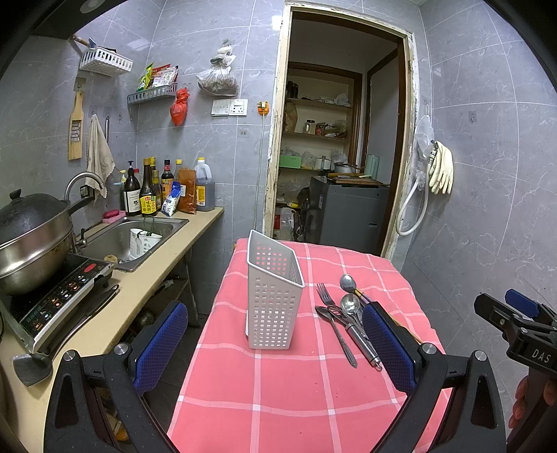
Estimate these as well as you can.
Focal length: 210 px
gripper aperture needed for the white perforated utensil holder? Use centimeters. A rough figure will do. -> 7 cm
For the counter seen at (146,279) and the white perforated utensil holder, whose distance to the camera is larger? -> the counter
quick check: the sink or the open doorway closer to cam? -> the sink
